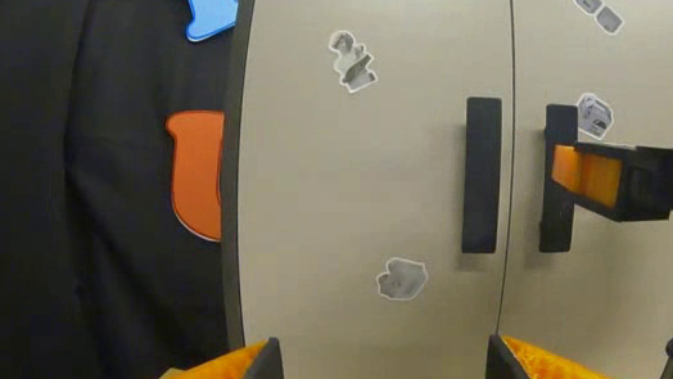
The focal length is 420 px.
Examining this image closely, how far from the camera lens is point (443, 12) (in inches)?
12.86

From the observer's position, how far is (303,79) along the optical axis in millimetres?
337

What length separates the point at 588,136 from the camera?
0.33 m

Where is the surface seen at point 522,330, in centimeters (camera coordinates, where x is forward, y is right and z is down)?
(34.6, 17.3, 15.9)

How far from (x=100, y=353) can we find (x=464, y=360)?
0.79 metres

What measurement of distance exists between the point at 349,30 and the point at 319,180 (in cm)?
15.0

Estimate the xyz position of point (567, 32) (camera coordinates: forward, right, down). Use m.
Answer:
(0.322, 0.217, -0.171)

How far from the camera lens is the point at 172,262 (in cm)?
77.1

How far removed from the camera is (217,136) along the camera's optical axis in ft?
2.48

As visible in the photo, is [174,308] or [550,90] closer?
[550,90]

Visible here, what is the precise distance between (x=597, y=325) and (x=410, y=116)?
0.31m

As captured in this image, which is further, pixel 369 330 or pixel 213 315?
pixel 213 315

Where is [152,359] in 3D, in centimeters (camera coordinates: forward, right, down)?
(78.4, -42.4, 42.8)

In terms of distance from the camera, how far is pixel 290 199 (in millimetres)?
348

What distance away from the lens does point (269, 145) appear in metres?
0.34

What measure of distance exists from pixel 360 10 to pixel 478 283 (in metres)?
0.30

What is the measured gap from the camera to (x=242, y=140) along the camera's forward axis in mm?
343

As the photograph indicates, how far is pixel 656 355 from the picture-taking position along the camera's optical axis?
13.16 inches

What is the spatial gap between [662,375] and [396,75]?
20.25 inches

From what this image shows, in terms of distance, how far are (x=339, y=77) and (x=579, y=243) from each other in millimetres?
281
